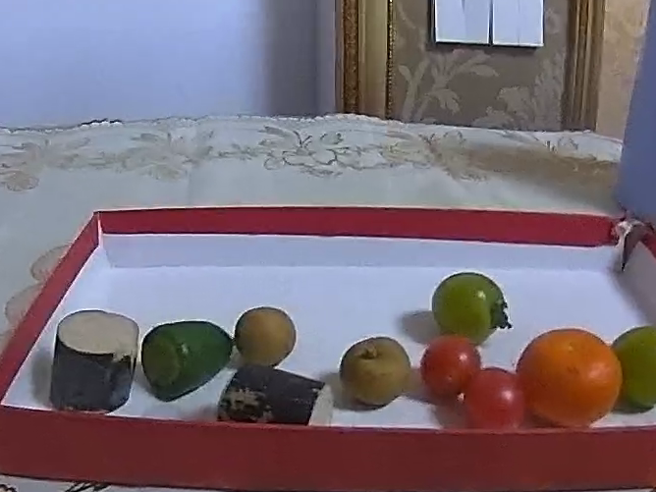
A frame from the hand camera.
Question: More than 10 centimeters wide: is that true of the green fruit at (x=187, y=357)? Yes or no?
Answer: no

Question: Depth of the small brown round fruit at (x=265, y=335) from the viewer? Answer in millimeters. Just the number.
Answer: 310

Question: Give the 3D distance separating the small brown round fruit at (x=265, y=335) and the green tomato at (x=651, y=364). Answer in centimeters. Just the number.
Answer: 17

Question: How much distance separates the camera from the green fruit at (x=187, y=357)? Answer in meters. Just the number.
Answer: 0.30

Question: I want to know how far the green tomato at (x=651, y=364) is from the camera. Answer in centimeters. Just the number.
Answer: 27

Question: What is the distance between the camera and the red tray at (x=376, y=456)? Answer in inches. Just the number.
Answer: 9

